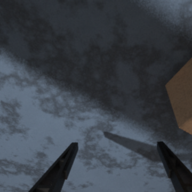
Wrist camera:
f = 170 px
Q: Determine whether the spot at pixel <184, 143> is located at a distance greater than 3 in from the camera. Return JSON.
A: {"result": true}
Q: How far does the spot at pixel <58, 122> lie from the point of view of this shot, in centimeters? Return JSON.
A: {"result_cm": 18.7}
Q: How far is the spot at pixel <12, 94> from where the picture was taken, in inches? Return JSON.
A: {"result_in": 6.8}
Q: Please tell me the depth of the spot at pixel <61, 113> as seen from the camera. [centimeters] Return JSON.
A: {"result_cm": 17.9}
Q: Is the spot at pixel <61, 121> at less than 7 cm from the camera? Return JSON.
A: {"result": false}
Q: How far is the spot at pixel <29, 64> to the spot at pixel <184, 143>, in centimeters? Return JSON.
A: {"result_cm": 17.0}
